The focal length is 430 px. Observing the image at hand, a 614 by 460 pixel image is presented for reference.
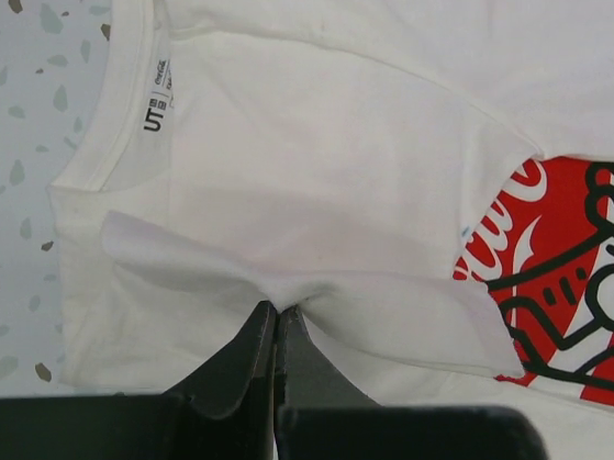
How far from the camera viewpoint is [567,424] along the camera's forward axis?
10.63 inches

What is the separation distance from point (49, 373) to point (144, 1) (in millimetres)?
254

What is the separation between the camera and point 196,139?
11.05 inches

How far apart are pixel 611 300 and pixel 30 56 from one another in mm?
413

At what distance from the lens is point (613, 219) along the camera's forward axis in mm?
275

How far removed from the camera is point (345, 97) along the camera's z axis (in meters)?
0.281

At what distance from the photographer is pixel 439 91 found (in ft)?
0.921

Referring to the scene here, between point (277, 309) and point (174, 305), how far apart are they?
6.13 inches

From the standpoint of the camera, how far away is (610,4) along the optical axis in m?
0.282

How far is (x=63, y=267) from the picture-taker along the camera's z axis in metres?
0.278

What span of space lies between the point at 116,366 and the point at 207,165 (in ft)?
0.473

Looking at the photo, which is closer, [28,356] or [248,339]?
[248,339]

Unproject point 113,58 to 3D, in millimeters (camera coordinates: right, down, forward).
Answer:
(-128, -114, 284)

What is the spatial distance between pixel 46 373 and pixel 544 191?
0.346 metres

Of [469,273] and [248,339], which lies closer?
[248,339]

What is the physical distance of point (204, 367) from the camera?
89 mm

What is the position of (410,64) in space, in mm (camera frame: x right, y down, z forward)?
(67, -108, 282)

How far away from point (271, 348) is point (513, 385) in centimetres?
23.0

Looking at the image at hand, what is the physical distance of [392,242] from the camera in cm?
27.6

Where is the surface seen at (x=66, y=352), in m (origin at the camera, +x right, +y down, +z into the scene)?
(-0.158, 0.081, 0.275)

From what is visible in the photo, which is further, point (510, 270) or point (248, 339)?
point (510, 270)
